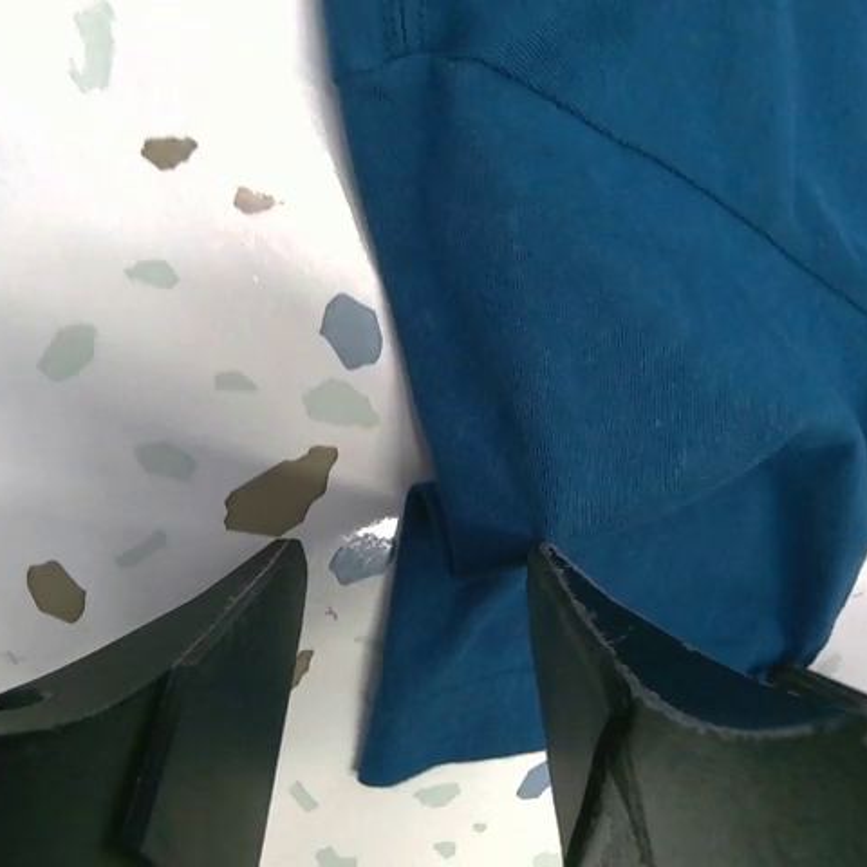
- the navy cloth @ (690, 239) lateral offset (millimetres): right 67
